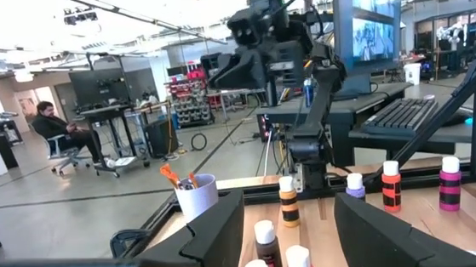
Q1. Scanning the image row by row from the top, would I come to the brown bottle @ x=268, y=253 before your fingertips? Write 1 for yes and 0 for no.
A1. 0.

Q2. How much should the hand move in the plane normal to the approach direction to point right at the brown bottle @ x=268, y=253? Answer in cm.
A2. Shift 0.6 cm left and 20.5 cm down.

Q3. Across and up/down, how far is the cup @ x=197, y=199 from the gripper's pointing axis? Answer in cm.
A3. Go 13.1 cm left and 18.5 cm down.

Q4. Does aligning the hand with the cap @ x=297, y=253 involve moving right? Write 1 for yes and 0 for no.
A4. 1

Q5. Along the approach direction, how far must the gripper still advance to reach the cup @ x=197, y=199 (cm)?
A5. The cup @ x=197, y=199 is 33.4 cm ahead.

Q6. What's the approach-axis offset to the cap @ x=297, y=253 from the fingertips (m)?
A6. 0.163 m from the fingertips.

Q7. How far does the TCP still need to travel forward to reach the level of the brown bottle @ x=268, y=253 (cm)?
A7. 21.6 cm or so.

